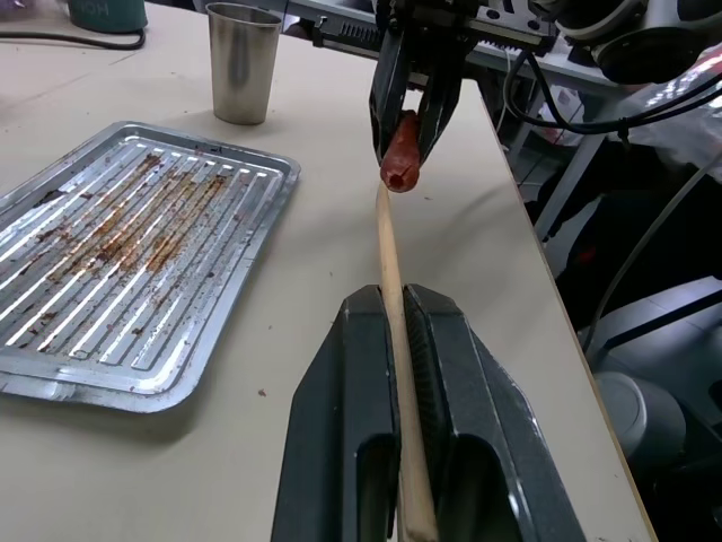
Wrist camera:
(1) How far into the scene is the point at x=126, y=191, counting from the camera?
1. 28.3cm
2. 57.8cm
Solution: 1. 28.3cm
(2) Checking: how far is the point at x=410, y=340 from my camera right now?
1. 8.3cm
2. 3.9cm
Solution: 1. 8.3cm
(3) Assess if the point at x=379, y=315 is at a larger distance from the camera than the point at x=237, y=150.
1. Yes
2. No
Solution: 2. No
(4) Compare the depth of the point at x=33, y=369 and the point at x=82, y=199; which is closer to the camera?
1. the point at x=82, y=199
2. the point at x=33, y=369
Solution: 2. the point at x=33, y=369
(5) What's the depth to the point at x=469, y=271?
1. 29.9cm
2. 15.1cm
3. 58.8cm
Solution: 1. 29.9cm
(6) What's the as-the-crow-flies distance from the point at x=379, y=315 to the point at x=237, y=150?
1. 9.9cm
2. 17.0cm
3. 29.2cm
Solution: 3. 29.2cm
